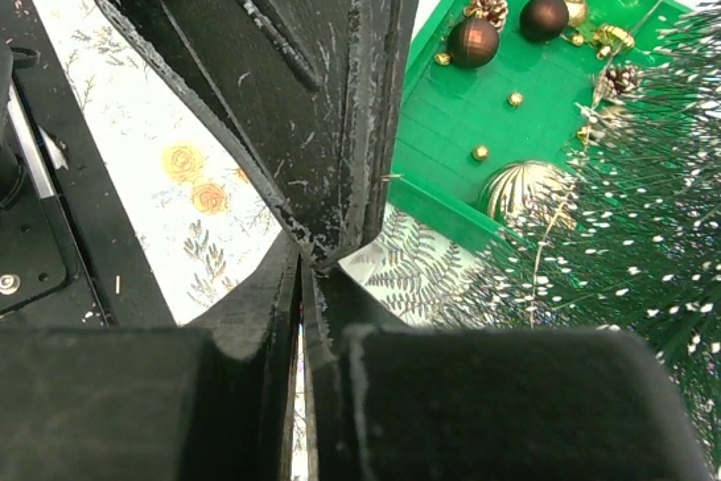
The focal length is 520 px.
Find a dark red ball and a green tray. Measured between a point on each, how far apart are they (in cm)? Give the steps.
Dark red ball: pixel (473, 40), depth: about 48.6 cm
Green tray: pixel (454, 110), depth: about 48.9 cm
Offset across the image: about 6.8 cm
Depth offset = 48.9 - 48.6 = 0.3 cm
Distance = sqrt(offset across the image^2 + depth offset^2) = sqrt(6.8^2 + 0.3^2) = 6.8 cm
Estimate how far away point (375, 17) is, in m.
0.09
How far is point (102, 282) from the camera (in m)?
0.37
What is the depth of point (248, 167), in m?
0.11
